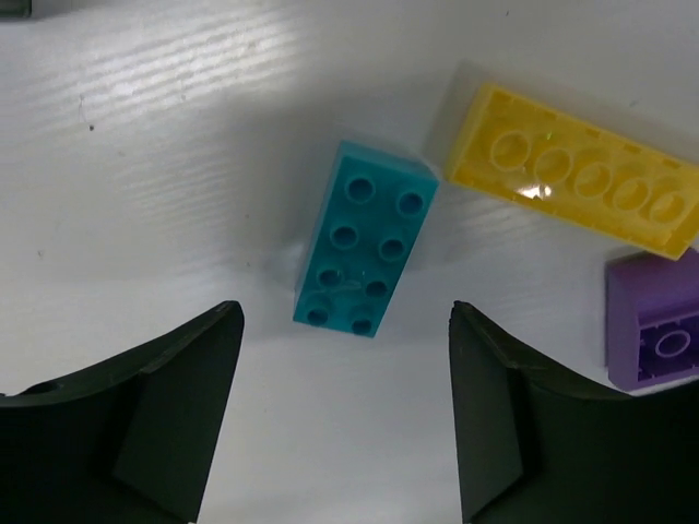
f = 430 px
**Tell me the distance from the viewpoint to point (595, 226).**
151 mm

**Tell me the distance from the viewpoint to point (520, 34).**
130 mm

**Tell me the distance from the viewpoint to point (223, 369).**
131 mm

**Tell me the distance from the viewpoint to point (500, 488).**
88 mm

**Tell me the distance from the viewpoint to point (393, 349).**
188 mm

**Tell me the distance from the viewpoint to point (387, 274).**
146 mm

